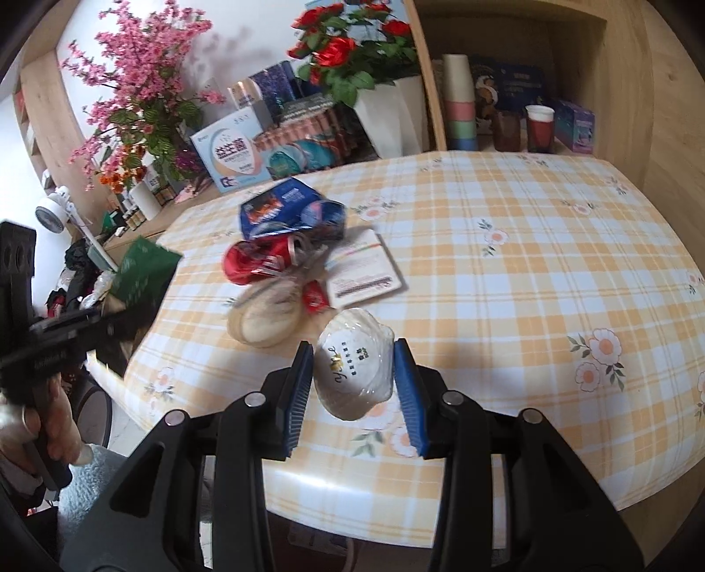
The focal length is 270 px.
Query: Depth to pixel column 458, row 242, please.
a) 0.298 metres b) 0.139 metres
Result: a
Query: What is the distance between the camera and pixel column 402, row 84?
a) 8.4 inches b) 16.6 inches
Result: b
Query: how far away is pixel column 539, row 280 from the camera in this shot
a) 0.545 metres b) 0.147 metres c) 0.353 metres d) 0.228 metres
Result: d
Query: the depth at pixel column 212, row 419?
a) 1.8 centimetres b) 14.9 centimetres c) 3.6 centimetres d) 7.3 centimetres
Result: d
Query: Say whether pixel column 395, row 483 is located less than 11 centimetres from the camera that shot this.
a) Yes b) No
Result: b
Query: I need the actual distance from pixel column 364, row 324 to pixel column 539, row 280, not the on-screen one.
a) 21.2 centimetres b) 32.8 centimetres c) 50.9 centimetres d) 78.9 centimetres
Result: a
